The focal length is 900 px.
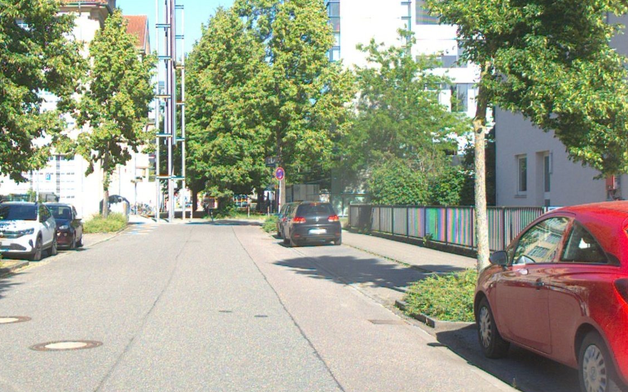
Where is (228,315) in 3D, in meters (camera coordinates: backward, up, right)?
(-11.86, -1.51, -1.14)

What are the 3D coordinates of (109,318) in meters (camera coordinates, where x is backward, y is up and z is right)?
(-11.46, -1.52, -2.65)

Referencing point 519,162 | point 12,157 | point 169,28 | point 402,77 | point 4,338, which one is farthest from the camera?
point 402,77

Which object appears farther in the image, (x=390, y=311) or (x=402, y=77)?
(x=402, y=77)

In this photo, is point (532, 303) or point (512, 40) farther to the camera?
point (512, 40)

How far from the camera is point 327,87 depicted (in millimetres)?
46068

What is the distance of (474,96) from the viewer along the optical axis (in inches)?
481

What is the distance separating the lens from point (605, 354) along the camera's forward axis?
6614 mm

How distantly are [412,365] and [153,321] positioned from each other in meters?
3.84

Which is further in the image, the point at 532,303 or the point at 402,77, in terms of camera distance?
the point at 402,77

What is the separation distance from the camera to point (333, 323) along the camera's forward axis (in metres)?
11.2

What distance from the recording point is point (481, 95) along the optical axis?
1240cm

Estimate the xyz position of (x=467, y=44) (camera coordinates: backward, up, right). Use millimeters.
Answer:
(-12703, 2004, 2125)

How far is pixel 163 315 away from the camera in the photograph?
38.6 ft

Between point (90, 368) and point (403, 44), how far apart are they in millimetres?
59755

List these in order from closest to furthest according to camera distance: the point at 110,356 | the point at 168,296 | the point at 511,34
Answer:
the point at 110,356 < the point at 511,34 < the point at 168,296

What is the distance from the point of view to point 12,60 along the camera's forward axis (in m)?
20.7

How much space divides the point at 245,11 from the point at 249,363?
38.5 meters

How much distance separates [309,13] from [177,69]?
32037 millimetres

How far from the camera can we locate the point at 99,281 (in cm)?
1675

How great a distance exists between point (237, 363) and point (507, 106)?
5.73 metres

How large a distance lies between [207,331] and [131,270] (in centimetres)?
952

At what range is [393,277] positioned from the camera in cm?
1729
